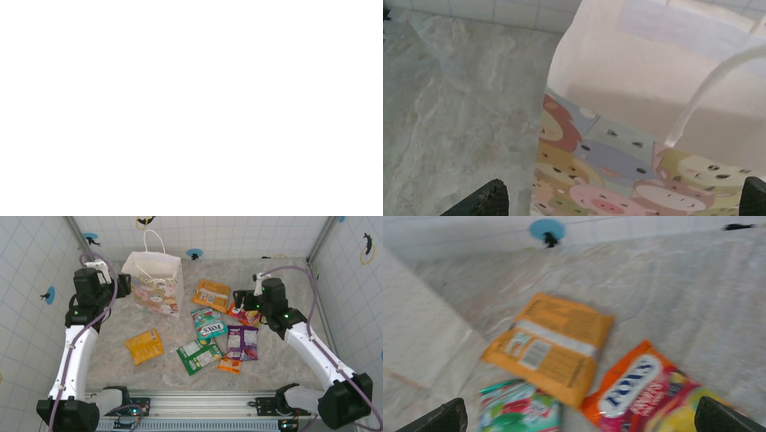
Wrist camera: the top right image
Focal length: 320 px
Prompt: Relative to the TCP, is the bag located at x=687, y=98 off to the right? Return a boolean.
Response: True

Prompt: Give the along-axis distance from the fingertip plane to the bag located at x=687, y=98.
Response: 22.4 centimeters forward.

